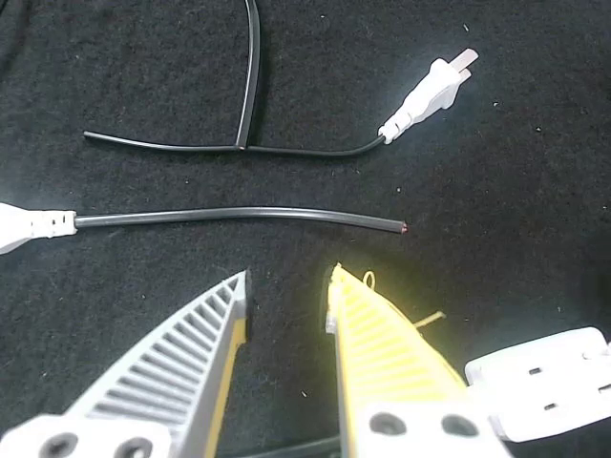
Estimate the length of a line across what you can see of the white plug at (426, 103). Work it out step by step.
Actual span ≈ 5.1 cm
Edge pixels: (401, 134), (470, 49)
Span in pixels = √((470 - 401)² + (134 - 49)²) = 109 px
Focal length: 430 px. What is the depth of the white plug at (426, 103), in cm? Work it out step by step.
Depth = focal length · actual span / span in pixels = 430 · 5.1 / 109 = 20.1 cm
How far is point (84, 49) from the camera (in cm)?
20.0
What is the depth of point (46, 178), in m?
0.18
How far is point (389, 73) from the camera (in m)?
0.21
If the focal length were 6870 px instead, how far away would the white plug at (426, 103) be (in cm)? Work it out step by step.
Depth = focal length · actual span / span in pixels = 6870 · 5.1 / 109 = 321.4 cm
